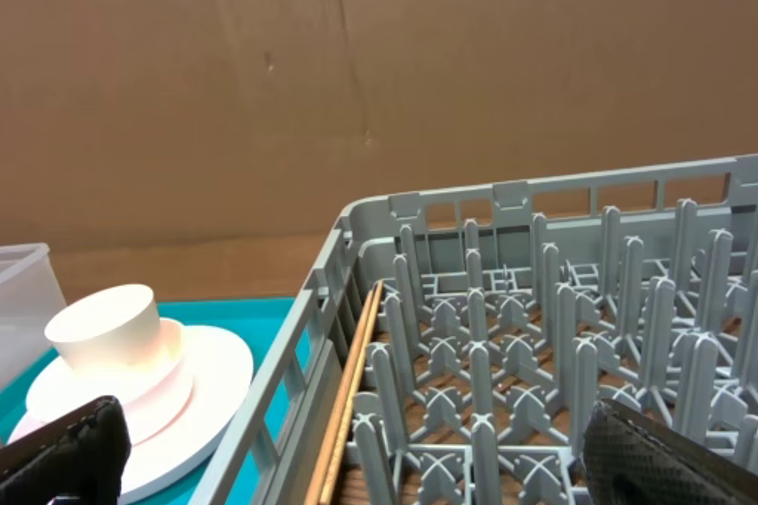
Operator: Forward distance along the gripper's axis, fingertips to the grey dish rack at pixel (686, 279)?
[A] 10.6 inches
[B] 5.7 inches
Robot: A
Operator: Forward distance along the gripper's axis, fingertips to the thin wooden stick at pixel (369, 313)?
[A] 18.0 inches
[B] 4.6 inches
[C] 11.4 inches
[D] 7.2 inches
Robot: C
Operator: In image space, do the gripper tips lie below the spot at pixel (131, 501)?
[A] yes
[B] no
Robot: B
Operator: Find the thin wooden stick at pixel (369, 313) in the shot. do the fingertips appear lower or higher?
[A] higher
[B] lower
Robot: B
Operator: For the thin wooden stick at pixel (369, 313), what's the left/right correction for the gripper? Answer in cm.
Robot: 1.1 centimetres to the right.
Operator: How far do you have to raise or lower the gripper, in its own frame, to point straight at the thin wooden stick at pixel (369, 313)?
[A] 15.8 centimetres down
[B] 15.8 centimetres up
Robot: A
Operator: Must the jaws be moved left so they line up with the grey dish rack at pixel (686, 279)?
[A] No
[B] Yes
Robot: A
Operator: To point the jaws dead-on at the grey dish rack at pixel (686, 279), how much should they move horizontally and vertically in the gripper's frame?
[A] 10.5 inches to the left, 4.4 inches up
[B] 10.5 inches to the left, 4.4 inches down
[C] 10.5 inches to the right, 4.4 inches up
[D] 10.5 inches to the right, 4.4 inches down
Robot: D
